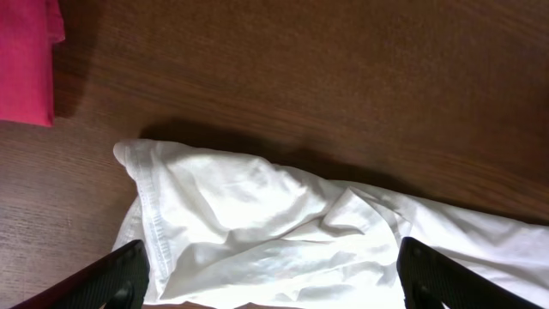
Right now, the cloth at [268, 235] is 0.140 m from the gripper tips.
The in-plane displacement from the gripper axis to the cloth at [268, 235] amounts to 0.006 m to the left and 0.090 m down.
